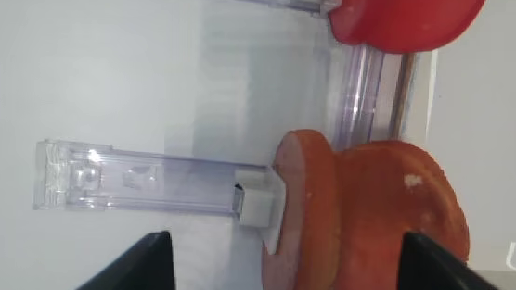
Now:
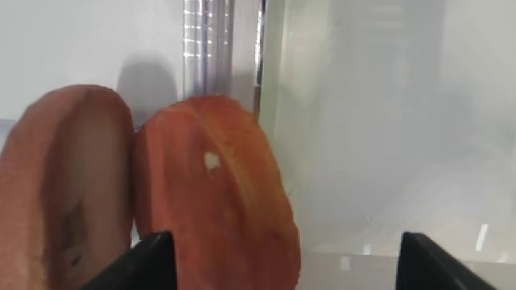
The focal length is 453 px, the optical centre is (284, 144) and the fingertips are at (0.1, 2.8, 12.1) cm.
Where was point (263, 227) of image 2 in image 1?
[458, 224]
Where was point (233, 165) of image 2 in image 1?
[434, 182]
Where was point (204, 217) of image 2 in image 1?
[400, 220]
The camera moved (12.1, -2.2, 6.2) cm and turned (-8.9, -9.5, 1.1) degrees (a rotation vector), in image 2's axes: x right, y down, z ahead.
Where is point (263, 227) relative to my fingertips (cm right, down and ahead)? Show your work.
Same point in image 1: (458, 224)
Lens distortion: small
With the camera's turn undone = (458, 224) rotated by (8.9, 9.5, -1.1) degrees = (548, 152)
Shift in x = 548 − 263 = 285 px
Pixels from centre = 548 − 284 = 264 px
Depth = (focal length × move right − pixels from centre × move ahead) ÷ shift = (453 × 12.1 − 264 × 6.2) ÷ 285 = (5481.3 − 1636.8) ÷ 285 = 3844.5 ÷ 285 = 13.5 cm
Right of the camera = (x − centre x) × depth ÷ focal length = (263 − 284) × 13.5 ÷ 453 = -0.6 cm
Down from the camera = (y − centre y) × depth ÷ focal length = (227 − 144) × 13.5 ÷ 453 = 2.5 cm
From the fingertips = (right, down, depth) − fingertips = (-0.6, 2.5, 13.5) − (0.1, 2.8, 12.1) = (-0.7, -0.3, 1.4) cm
If I closed now, would that point be between the fingertips? maybe
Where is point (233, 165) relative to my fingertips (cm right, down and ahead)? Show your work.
Same point in image 1: (434, 182)
Lens distortion: small
With the camera's turn undone = (434, 182) rotated by (8.9, 9.5, -1.1) degrees = (523, 108)
Shift in x = 523 − 233 = 290 px
Pixels from centre = 523 − 284 = 239 px
Depth = (focal length × move right − pixels from centre × move ahead) ÷ shift = (453 × 12.1 − 239 × 6.2) ÷ 290 = (5481.3 − 1481.8) ÷ 290 = 3999.5 ÷ 290 = 13.8 cm
Right of the camera = (x − centre x) × depth ÷ focal length = (233 − 284) × 13.8 ÷ 453 = -1.6 cm
Down from the camera = (y − centre y) × depth ÷ focal length = (165 − 144) × 13.8 ÷ 453 = 0.6 cm
From the fingertips = (right, down, depth) − fingertips = (-1.6, 0.6, 13.8) − (0.1, 2.8, 12.1) = (-1.7, -2.2, 1.7) cm
If I closed now, would that point be between the fingertips? no
